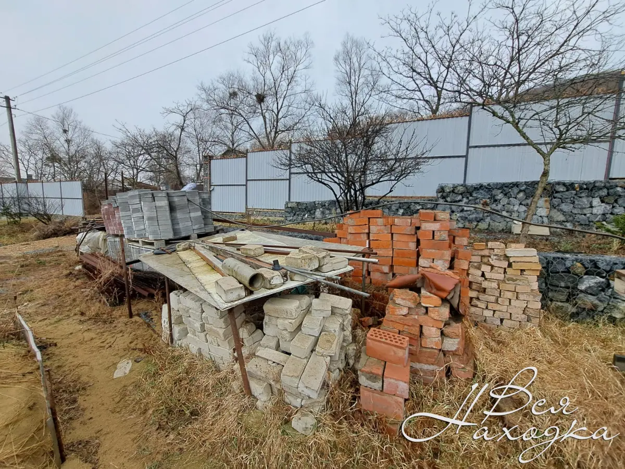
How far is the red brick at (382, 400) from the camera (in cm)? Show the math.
Endpoints: (359, 397), (403, 410)
Actual size ≈ 37.9 cm
Size in the image = √((403 - 359)² + (410 - 397)²) = 46 px
Focal length ≈ 260 px
Distance = focal length × actual size / size in the image = 260 × 37.9 / 46 = 214.2 cm
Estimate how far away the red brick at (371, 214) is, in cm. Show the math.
Endpoints: (360, 213), (383, 213)
Actual size ≈ 34.6 cm
Size in the image = 383 - 360 = 23 px
Distance = focal length × actual size / size in the image = 260 × 34.6 / 23 = 391.1 cm
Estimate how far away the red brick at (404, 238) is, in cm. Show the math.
Endpoints: (392, 237), (416, 238)
Actual size ≈ 33.8 cm
Size in the image = √((416 - 392)² + (238 - 237)²) = 24 px
Distance = focal length × actual size / size in the image = 260 × 33.8 / 24 = 366.2 cm
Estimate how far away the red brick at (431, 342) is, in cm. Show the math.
Endpoints: (421, 342), (442, 343)
Actual size ≈ 19.9 cm
Size in the image = √((442 - 421)² + (343 - 342)²) = 21 px
Distance = focal length × actual size / size in the image = 260 × 19.9 / 21 = 246.4 cm
